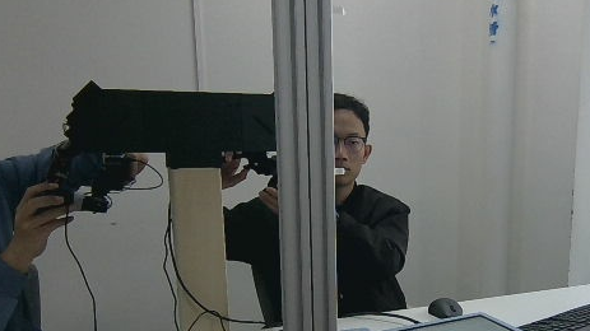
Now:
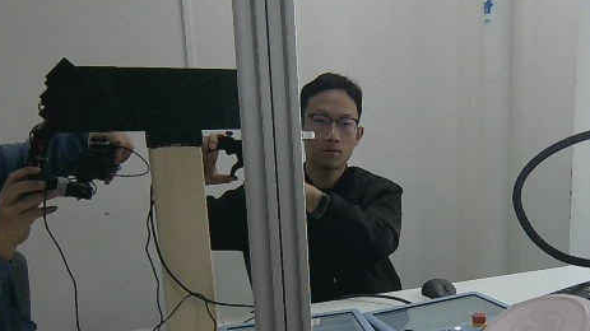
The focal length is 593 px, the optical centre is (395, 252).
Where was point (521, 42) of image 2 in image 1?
[526, 64]
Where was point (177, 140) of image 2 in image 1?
[198, 161]
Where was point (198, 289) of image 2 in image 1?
[213, 306]
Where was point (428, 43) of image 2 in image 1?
[434, 62]
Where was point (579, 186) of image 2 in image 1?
[580, 206]
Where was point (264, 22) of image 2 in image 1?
[303, 66]
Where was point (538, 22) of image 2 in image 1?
[543, 45]
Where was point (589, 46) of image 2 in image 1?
out of view
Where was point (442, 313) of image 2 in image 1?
out of view
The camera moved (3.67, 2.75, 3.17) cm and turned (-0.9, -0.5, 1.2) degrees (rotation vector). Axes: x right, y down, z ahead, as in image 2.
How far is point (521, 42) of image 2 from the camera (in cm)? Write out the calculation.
In image 1: (526, 64)
Lens distortion: small
Corrected for the turn = (526, 64) rotated by (0.9, 0.5, -1.2) degrees = (528, 51)
Shift in y = 51 - 42 = 9 px, too small to triangulate
Depth by eye ≈ 250.4 cm
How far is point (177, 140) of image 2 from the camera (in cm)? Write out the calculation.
In image 1: (198, 161)
Lens distortion: small
Corrected for the turn = (198, 161) rotated by (0.9, 0.5, -1.2) degrees = (201, 156)
Shift in x = 201 - 177 = 24 px
Pixels from centre = 201 - 395 = -194 px
Depth = (focal length · move right - pixels from centre · move ahead) / shift = (593 · 3.67 - (-194) · 3.17) / 24 = (2176.31 - (-614.98)) / 24 = 2791.29 / 24 = 116.3 cm
